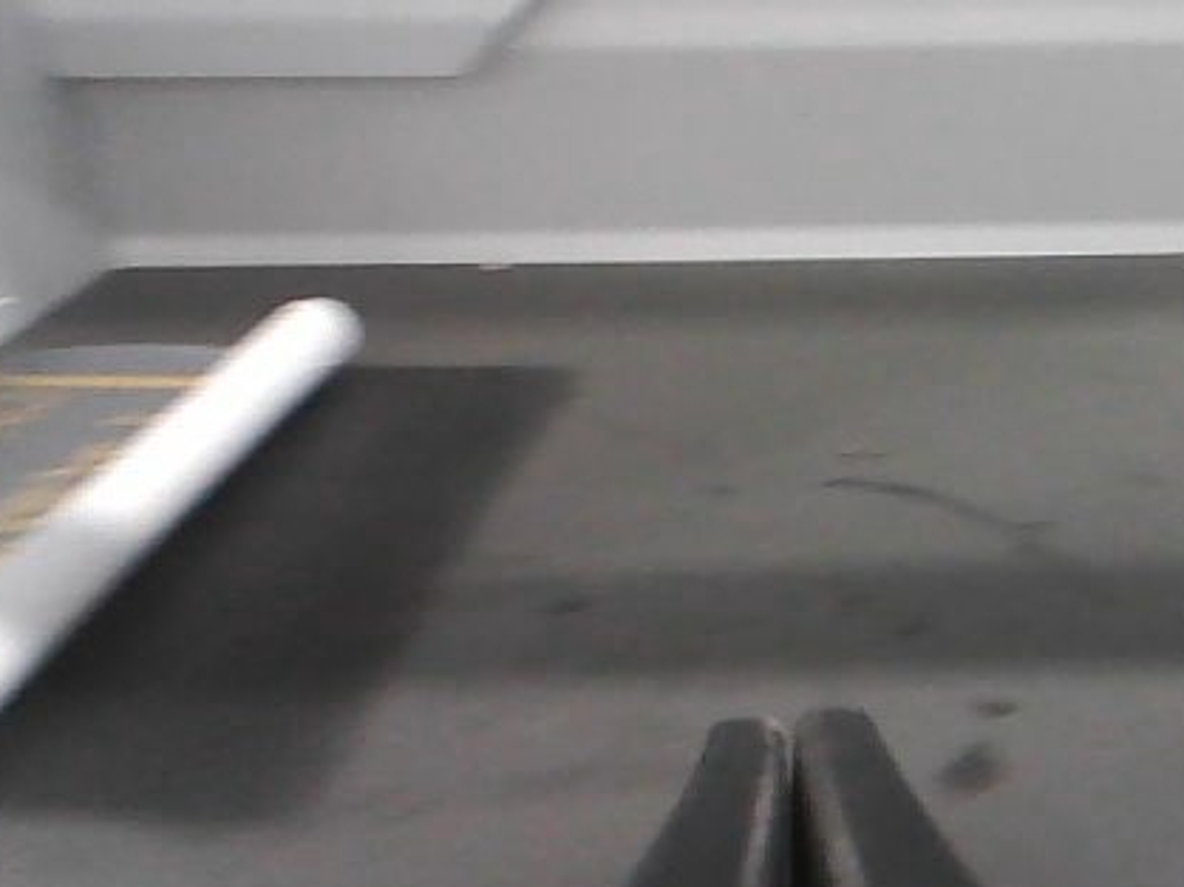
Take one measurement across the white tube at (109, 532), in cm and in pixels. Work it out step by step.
Physical size: about 3.4 cm
Edge pixels: (70, 494), (137, 559)
Apparent size = sqrt((137 - 70)^2 + (559 - 494)^2) = 93 px
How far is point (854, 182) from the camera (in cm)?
99.6
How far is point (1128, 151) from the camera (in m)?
0.998
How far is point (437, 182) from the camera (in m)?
0.983
